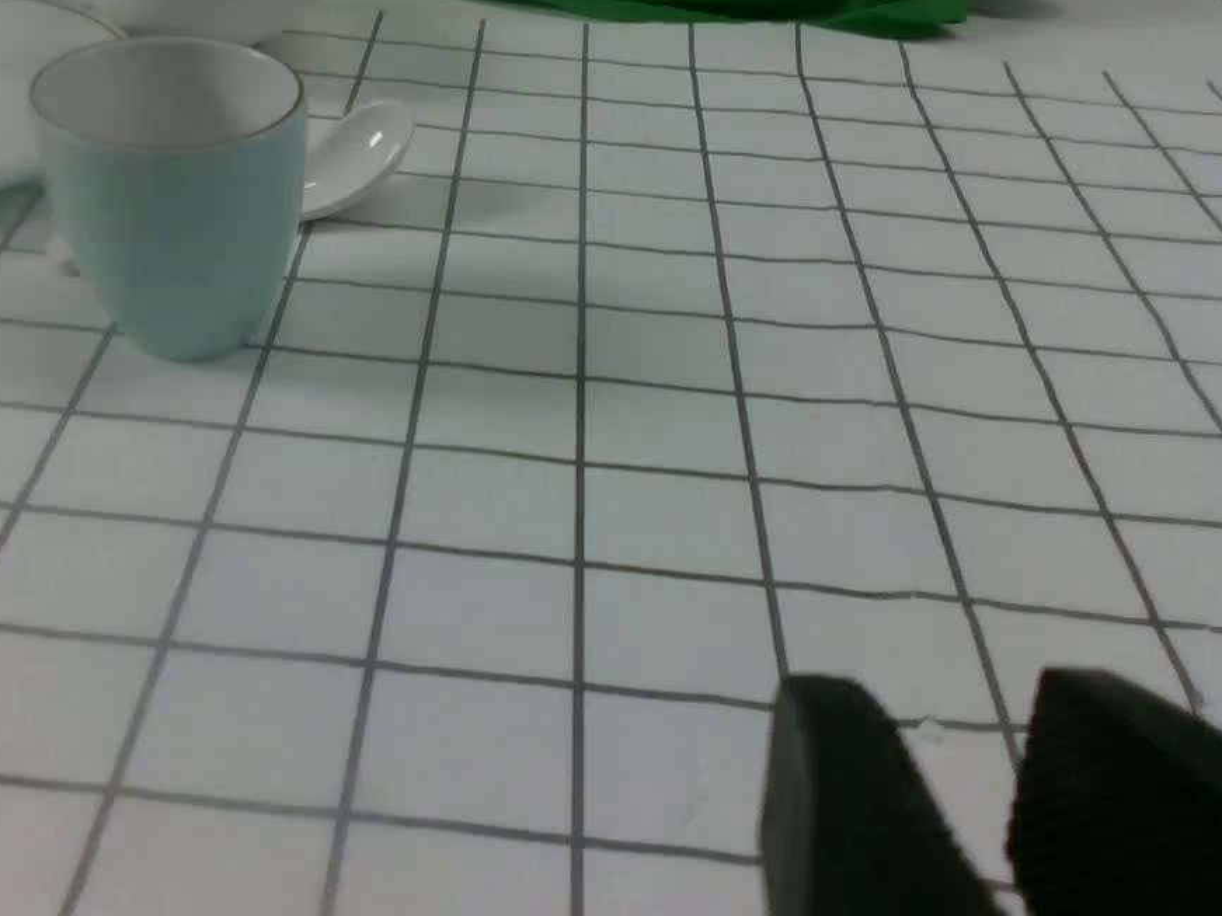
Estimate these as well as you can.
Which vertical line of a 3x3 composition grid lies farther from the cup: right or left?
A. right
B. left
A. right
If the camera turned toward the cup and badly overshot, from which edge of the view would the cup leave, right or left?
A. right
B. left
A. right
